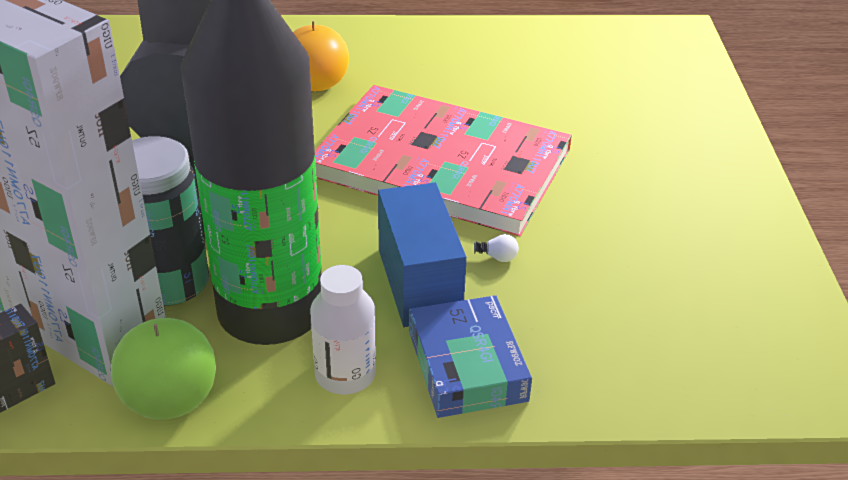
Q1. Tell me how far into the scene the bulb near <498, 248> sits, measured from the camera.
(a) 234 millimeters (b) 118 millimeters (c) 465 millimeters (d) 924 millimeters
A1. (d) 924 millimeters

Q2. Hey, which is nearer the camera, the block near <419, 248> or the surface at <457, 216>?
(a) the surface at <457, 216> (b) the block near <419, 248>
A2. (b) the block near <419, 248>

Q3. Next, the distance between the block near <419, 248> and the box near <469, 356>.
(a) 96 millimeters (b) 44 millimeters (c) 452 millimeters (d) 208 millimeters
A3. (a) 96 millimeters

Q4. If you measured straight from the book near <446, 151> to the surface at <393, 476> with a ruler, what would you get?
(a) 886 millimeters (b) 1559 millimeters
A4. (a) 886 millimeters

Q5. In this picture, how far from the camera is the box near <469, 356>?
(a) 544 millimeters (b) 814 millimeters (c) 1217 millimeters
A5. (b) 814 millimeters

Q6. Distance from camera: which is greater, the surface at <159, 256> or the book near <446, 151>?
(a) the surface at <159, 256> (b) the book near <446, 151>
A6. (b) the book near <446, 151>

